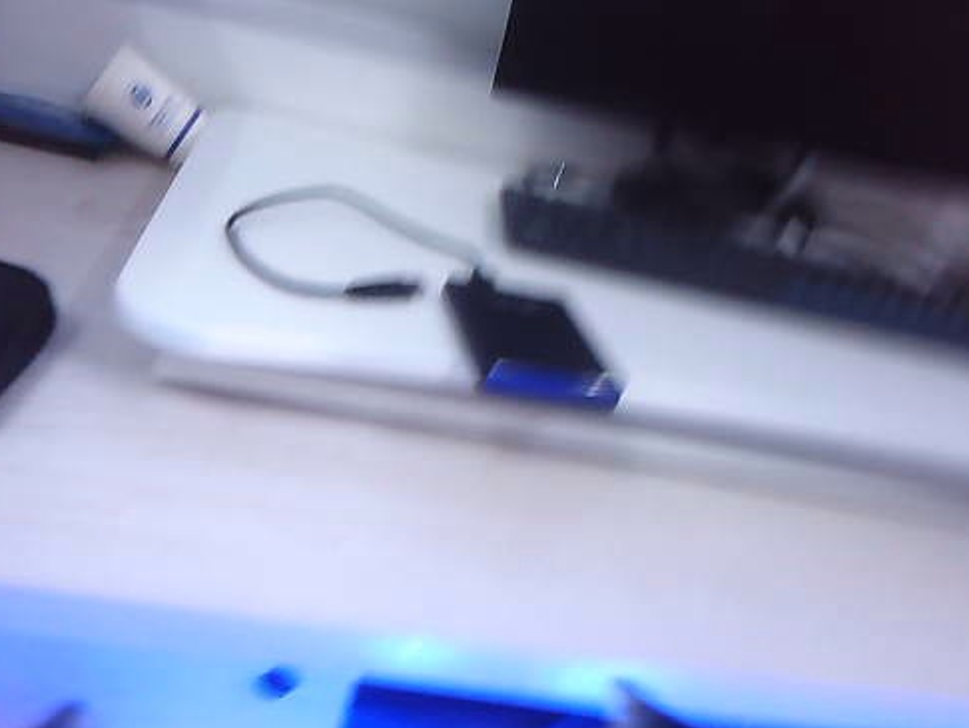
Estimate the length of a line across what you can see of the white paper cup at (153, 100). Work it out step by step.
Real size: about 6.6 cm
Edge pixels: (125, 138), (169, 79)
Size in pixels = sqrt((169 - 125)^2 + (138 - 79)^2) = 74 px
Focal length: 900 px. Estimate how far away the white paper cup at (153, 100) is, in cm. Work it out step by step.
Depth = focal length * real size / size in pixels = 900 * 6.6 / 74 = 80.3 cm
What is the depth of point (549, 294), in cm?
61.1
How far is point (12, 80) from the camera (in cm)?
83.5
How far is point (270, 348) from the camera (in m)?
0.461
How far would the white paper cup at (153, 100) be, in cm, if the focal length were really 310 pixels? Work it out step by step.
Depth = focal length * real size / size in pixels = 310 * 6.6 / 74 = 27.6 cm
